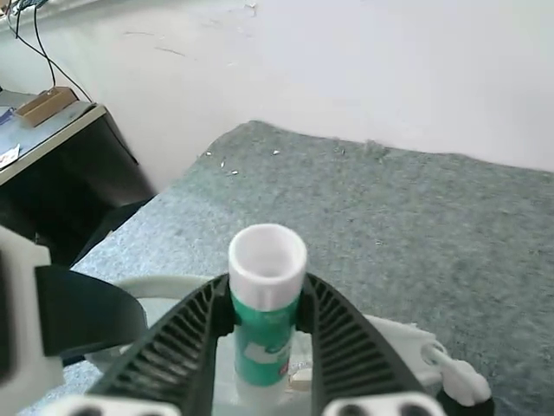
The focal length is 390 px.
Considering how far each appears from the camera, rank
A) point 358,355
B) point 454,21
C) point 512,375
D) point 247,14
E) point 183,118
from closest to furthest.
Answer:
1. point 358,355
2. point 512,375
3. point 454,21
4. point 247,14
5. point 183,118

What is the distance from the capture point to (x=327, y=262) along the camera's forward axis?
0.436 meters

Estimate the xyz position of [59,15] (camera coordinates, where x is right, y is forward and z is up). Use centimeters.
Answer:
(-49.8, 86.0, 42.7)

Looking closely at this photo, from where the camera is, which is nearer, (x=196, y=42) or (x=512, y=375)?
(x=512, y=375)

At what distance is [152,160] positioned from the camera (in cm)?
116.9

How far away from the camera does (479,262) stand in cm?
37.7

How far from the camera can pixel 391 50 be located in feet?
1.472

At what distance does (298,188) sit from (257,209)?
6.2cm

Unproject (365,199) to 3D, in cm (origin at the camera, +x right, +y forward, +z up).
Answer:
(9.9, 47.7, 1.1)

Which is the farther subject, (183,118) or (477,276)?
(183,118)

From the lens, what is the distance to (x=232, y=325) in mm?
119

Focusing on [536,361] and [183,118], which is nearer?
[536,361]

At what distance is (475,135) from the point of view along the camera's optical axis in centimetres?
46.7

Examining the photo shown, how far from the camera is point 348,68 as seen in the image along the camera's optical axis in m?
0.500

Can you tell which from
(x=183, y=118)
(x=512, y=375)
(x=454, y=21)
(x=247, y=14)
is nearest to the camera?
(x=512, y=375)

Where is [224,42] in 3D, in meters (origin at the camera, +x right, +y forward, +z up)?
(-0.093, 0.599, 0.255)

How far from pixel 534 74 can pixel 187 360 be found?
0.430 metres

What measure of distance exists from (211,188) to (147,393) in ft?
1.703

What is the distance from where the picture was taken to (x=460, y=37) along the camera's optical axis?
397 millimetres

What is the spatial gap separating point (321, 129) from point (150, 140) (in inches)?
24.64

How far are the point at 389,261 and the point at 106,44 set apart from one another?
764 mm

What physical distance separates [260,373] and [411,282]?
288mm

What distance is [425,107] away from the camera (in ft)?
1.566
